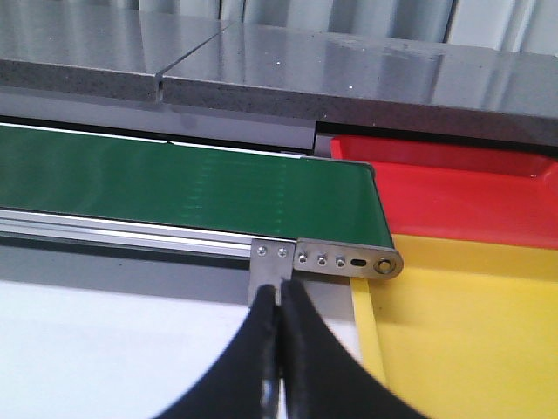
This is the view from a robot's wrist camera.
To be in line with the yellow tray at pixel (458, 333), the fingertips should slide 140 millimeters right.
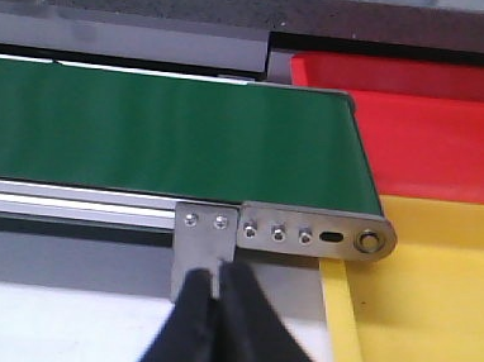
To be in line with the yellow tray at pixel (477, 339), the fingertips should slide 140 millimeters right.
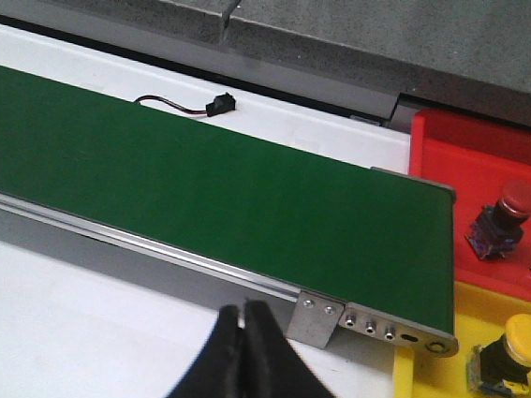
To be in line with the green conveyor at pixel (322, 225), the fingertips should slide 63 millimeters right.
